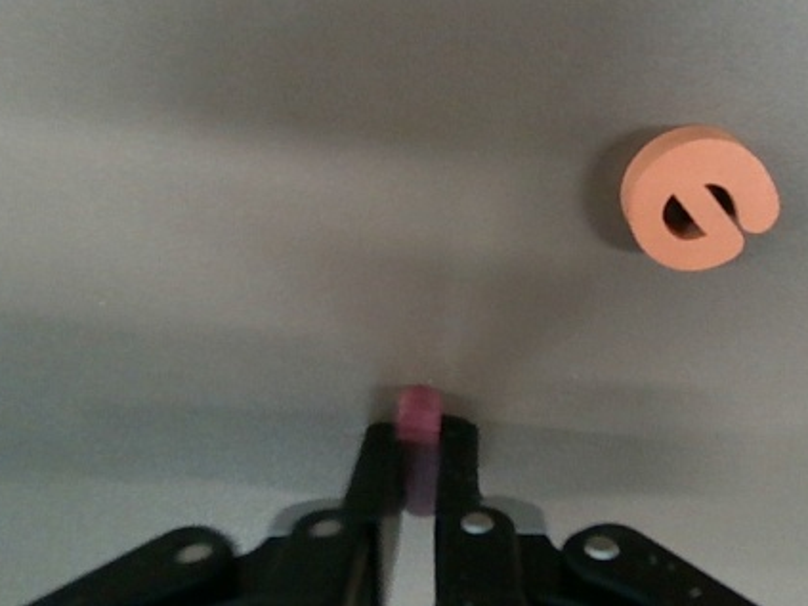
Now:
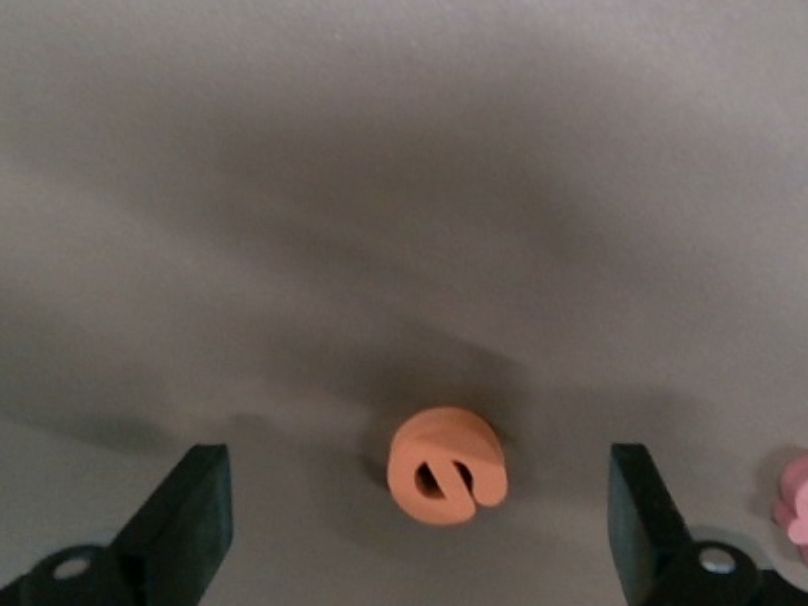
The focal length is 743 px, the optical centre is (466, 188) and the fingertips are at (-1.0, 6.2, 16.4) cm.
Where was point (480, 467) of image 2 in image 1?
[740, 185]
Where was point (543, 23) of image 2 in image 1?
out of view
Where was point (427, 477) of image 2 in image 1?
[678, 214]
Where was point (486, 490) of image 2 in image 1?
[752, 212]
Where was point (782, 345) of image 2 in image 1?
out of view
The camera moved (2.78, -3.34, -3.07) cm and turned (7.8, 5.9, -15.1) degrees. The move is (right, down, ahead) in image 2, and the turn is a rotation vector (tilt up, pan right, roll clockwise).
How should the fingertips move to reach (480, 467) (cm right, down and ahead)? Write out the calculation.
In image 1: (740, 185)
Lens distortion: small
Without the rotation = (740, 185) rotated by (-7.8, -5.9, 15.1) degrees = (638, 345)
Parallax in x = 638 − 480 = 158 px
Pixels from centre = 638 − 466 = 172 px
Depth = (focal length × move right − pixels from centre × move ahead) ÷ parallax = (743 × 2.78 − 172 × (-3.07)) ÷ 158 = (2065.54 − (-528.04)) ÷ 158 = 2593.58 ÷ 158 = 16.4 cm
Right of the camera = (x − centre x) × depth ÷ focal length = (480 − 466) × 16.4 ÷ 743 = 0.3 cm
Down from the camera = (y − centre y) × depth ÷ focal length = (467 − 188) × 16.4 ÷ 743 = 6.2 cm
Offset = (right, down, depth) − fingertips = (0.3, 6.2, 16.4) − (-1.0, 6.2, 16.4) = (1.3, 0.0, 0.0) cm
Between the fingers? yes
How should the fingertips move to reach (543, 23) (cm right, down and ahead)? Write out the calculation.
In image 1: out of view, so can't triangulate
Depth by eye ≈ 14.5 cm
Right of the camera = (x − centre x) × depth ÷ focal length = (543 − 466) × 14.5 ÷ 743 = 1.5 cm
Down from the camera = (y − centre y) × depth ÷ focal length = (23 − 188) × 14.5 ÷ 743 = -3.2 cm
Offset = (right, down, depth) − fingertips = (1.5, -3.2, 14.5) − (-1.0, 6.2, 16.4) = (2.5, -9.4, -1.9) cm
Between the fingers? no
